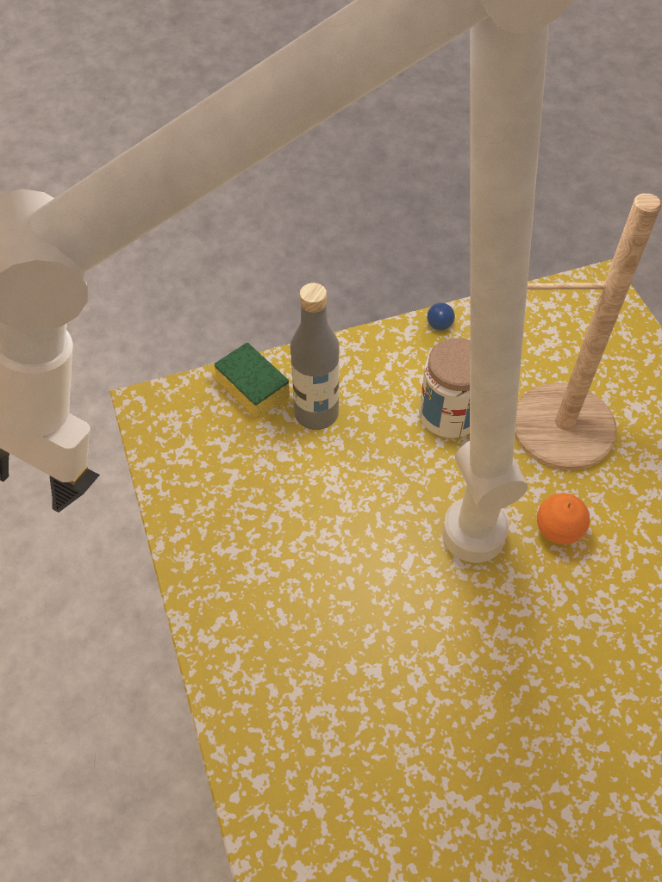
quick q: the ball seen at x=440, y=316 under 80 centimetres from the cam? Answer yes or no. No.
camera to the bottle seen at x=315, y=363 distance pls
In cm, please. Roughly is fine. The bottle seen at x=315, y=363 sits about 107 centimetres away.
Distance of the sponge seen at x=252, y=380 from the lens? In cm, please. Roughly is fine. About 118 centimetres.
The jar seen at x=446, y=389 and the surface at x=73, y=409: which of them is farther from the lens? The surface at x=73, y=409 is farther.
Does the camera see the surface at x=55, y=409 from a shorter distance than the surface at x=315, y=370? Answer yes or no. Yes.
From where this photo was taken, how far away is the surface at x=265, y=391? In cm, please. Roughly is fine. Close to 117 centimetres.
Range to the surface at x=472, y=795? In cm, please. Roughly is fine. The surface at x=472, y=795 sits about 92 centimetres away.
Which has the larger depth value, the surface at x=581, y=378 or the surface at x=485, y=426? The surface at x=581, y=378, by depth.
